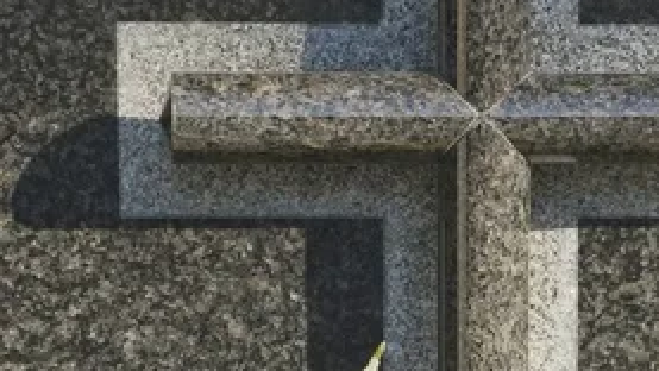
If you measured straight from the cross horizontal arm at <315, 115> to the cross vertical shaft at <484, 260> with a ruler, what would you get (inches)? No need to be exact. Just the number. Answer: 4
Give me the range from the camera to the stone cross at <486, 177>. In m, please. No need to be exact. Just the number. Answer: 1.36
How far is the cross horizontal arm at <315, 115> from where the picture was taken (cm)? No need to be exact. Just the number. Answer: 134
